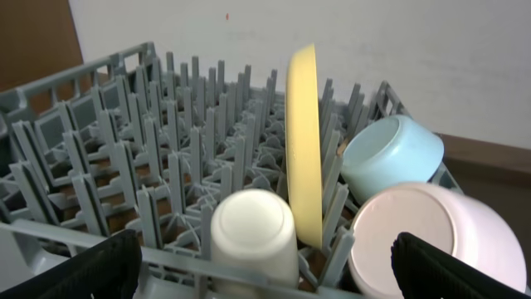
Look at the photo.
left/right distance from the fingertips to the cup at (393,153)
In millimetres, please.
right 127 millimetres

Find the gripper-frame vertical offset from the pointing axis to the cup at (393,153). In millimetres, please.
down 50 millimetres

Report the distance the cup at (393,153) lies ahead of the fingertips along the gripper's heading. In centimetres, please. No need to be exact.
17 centimetres

